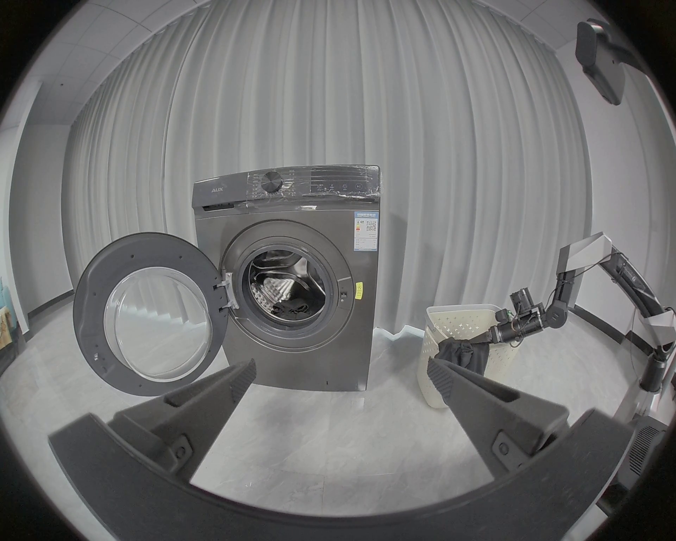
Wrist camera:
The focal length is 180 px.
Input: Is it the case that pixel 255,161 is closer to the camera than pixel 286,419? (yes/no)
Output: no
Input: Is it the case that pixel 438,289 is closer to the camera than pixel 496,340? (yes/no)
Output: no
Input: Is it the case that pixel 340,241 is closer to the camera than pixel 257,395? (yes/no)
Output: yes
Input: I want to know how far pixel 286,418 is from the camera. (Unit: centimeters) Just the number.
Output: 56.5
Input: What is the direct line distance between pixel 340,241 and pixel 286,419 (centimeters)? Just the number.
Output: 68.2
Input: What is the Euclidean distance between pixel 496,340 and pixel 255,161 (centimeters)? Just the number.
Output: 125.4
